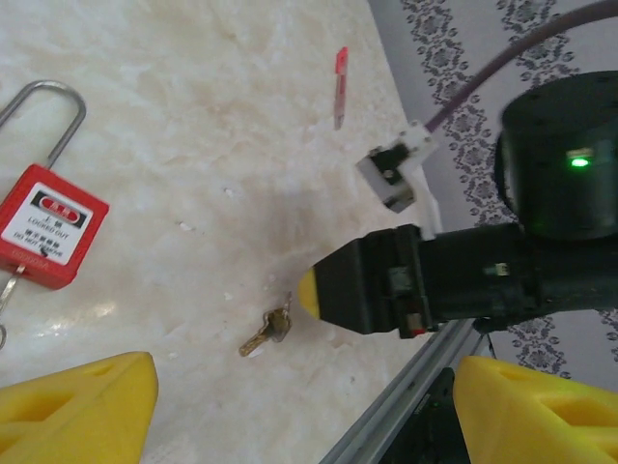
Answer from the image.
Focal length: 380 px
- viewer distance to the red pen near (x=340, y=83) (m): 0.473
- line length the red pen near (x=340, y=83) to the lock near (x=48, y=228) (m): 0.391
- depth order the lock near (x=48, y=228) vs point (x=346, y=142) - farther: point (x=346, y=142)
